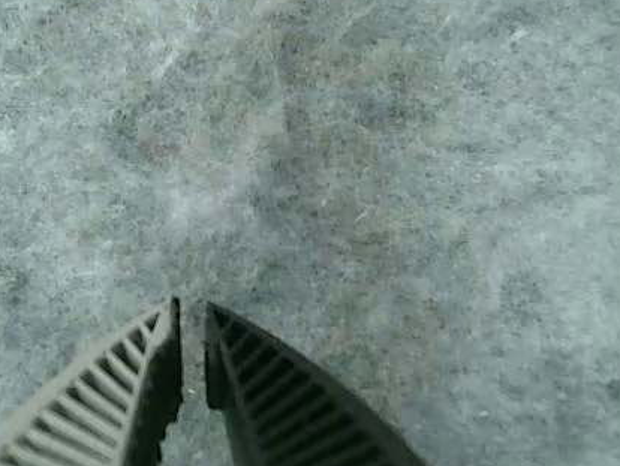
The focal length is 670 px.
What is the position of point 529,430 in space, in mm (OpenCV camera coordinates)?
(44, 40, 140)

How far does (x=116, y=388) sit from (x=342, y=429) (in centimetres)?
3.6

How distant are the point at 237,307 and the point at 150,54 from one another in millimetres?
60

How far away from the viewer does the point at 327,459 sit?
92mm

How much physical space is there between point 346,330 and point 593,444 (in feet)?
0.177

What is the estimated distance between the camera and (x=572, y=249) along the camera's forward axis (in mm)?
149

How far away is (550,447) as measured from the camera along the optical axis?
0.458 feet

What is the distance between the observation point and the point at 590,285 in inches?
5.81

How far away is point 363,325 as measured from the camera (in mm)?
142

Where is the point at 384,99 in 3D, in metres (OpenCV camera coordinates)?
(0.016, -0.030, 0.153)

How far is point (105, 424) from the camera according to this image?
97 millimetres

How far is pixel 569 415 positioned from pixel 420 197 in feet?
0.176

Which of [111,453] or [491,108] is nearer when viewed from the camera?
[111,453]

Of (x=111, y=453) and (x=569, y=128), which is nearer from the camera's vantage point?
(x=111, y=453)

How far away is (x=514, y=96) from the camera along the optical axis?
156 mm

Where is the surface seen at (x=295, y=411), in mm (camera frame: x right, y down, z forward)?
(-2, 27, 102)

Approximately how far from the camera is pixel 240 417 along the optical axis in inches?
3.96

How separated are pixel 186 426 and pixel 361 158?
68 mm

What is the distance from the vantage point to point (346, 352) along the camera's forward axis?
14.0 cm

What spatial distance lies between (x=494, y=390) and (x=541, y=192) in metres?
0.044

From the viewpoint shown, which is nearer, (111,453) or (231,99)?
(111,453)
